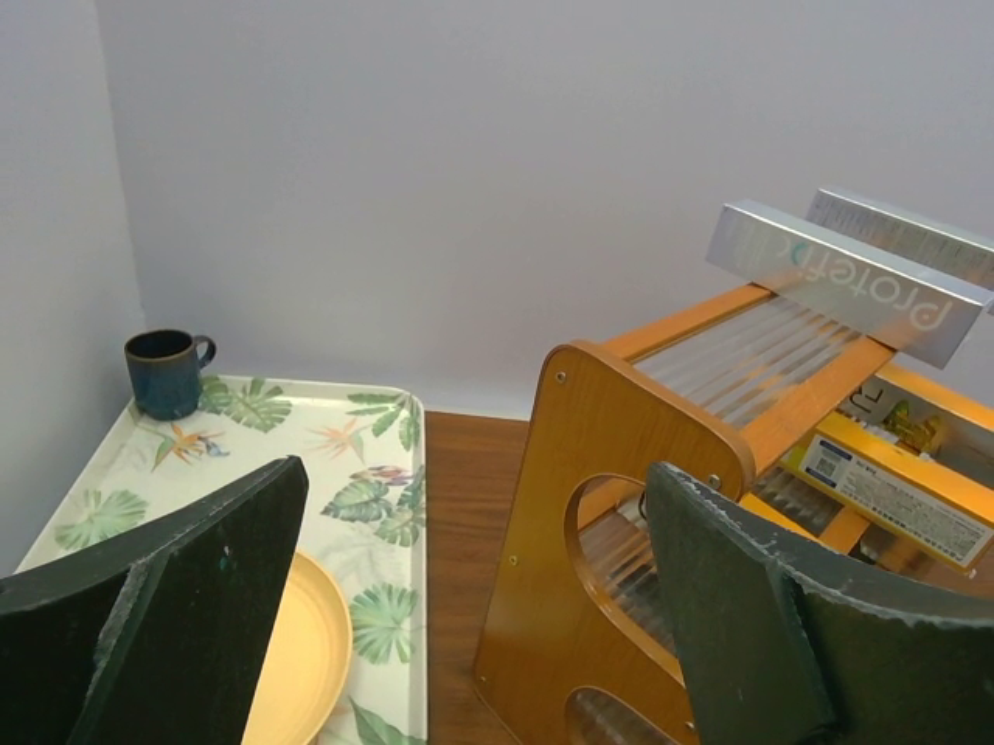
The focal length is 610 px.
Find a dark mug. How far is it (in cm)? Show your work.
Pixel: (163, 360)
Edges: (170, 329), (170, 419)
Size in the image = 419 − 329 = 90 px
Physical size ≈ 9.4 cm
Distance = focal length × physical size / size in the image = 610 × 9.4 / 90 = 63.7 cm
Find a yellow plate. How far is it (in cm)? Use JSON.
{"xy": [305, 668], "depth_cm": 42.8}
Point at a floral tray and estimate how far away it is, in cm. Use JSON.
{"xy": [357, 438], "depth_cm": 65.4}
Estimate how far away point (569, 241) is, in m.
0.66
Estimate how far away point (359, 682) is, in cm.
43.5
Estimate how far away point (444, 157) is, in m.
0.61
